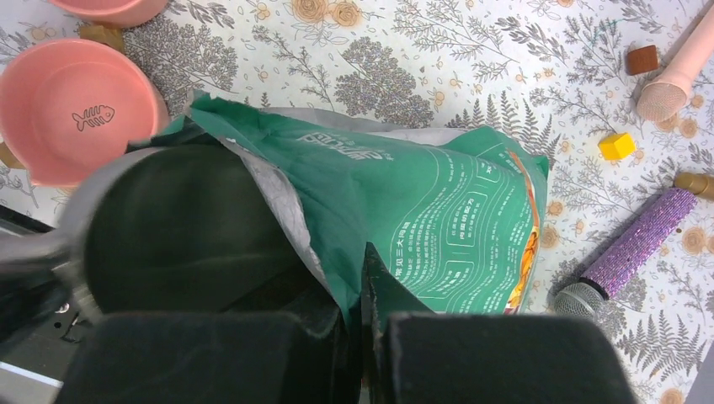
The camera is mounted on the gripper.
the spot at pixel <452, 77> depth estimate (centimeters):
43.5
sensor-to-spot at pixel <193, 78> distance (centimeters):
38.1
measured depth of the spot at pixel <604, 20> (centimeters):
47.0
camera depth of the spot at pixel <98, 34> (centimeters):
32.7
